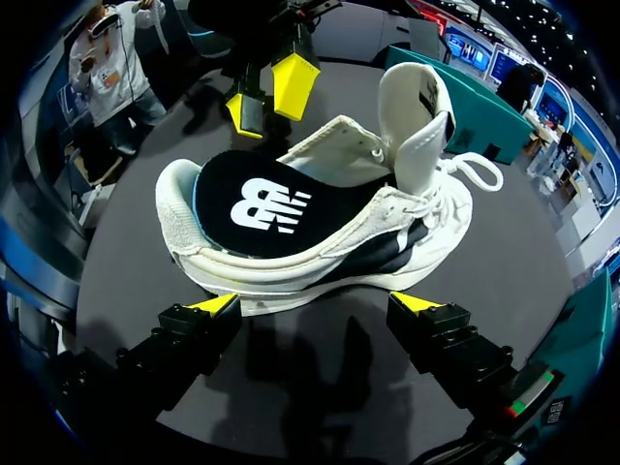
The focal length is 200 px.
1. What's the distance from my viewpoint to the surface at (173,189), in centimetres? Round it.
Around 8 centimetres.
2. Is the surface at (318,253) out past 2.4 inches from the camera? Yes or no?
yes
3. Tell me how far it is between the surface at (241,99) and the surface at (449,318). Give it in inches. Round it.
It comes to 7 inches.
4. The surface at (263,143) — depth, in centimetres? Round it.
The camera is 29 centimetres from the surface at (263,143).
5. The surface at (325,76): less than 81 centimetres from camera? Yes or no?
yes
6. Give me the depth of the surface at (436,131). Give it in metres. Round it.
Approximately 0.06 metres.
